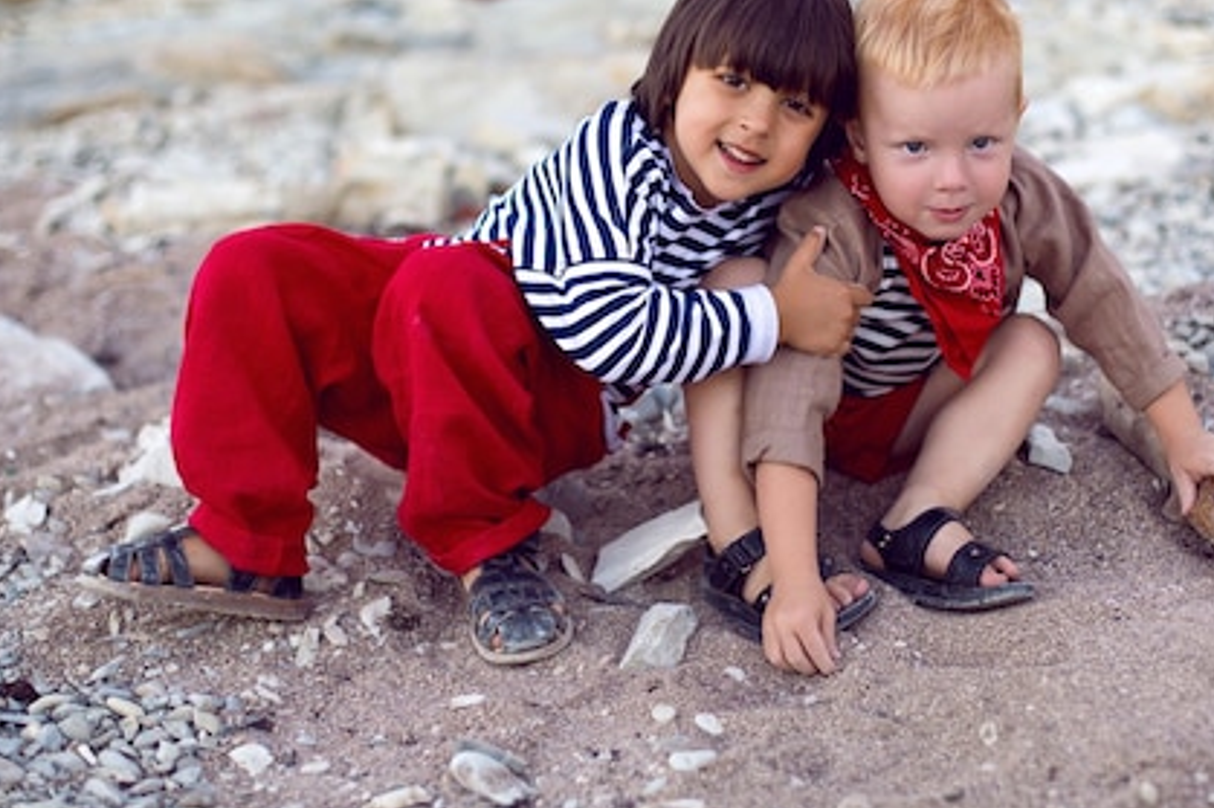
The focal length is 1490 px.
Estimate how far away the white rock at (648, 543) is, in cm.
280.7
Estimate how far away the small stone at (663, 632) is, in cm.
253.2
